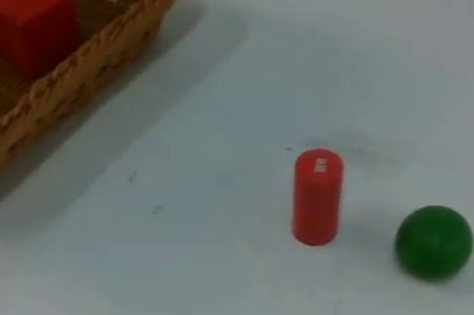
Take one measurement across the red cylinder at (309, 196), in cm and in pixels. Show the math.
True size ≈ 2.8 cm
Endpoints: (293, 195), (340, 198)
Apparent size = √((340 − 293)² + (198 − 195)²) = 47 px
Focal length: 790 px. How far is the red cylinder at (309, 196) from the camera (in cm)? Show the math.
Distance from the camera = focal length × true size / apparent size = 790 × 2.8 / 47 = 47.1 cm
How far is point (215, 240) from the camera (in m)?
0.51
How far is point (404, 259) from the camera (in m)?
0.47
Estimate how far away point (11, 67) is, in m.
0.61
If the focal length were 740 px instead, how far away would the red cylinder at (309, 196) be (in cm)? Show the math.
Distance from the camera = focal length × true size / apparent size = 740 × 2.8 / 47 = 44.1 cm
